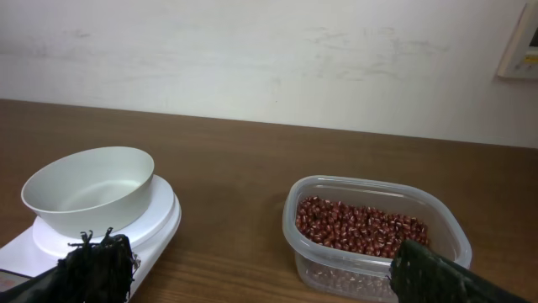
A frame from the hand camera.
[request] From the wrist camera's view, toward which side should the scale at (x=30, y=253) be moved to get in line with the gripper?
[reply] right
[request] Would the bowl at (x=87, y=193) need to move right to be level horizontally with the gripper, the gripper staying put?
[reply] yes
[request] In the camera image, is the bowl at (x=87, y=193) up or down from the scale at (x=30, y=253)?
[reply] up
